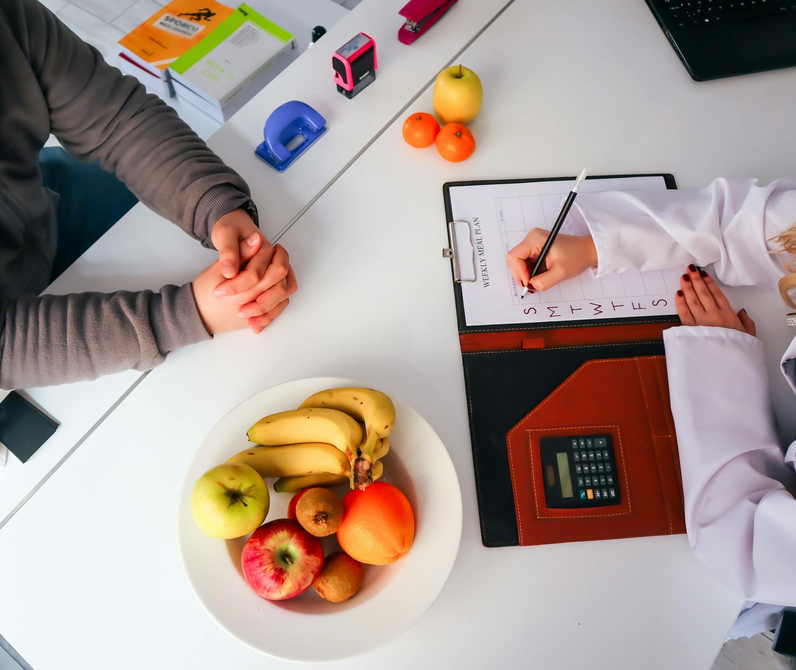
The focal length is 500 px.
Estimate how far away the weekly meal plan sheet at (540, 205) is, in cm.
76.4
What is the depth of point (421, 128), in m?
0.813
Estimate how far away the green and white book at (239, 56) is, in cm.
120.2
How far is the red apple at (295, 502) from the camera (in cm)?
54.9
